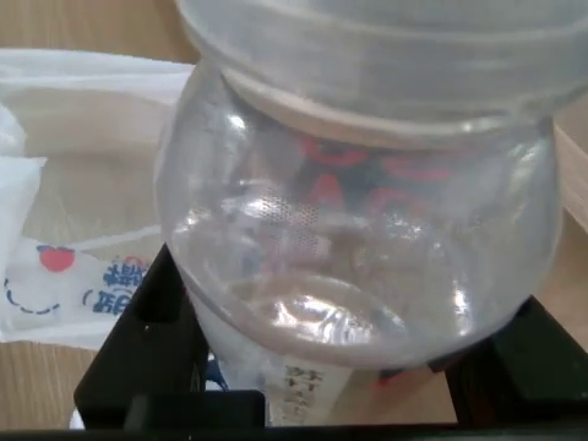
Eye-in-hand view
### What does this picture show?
A close-up of a clear plastic container at a black gripper, with white printed plastic packaging lying on a wood-coloured surface behind it.

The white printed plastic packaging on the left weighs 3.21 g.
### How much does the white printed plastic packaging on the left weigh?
3.21 g

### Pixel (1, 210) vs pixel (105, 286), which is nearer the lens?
Pixel (1, 210)

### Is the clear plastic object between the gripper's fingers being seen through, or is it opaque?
It is see-through, with red markings visible through it.

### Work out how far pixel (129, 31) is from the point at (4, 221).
About 33.2 centimetres

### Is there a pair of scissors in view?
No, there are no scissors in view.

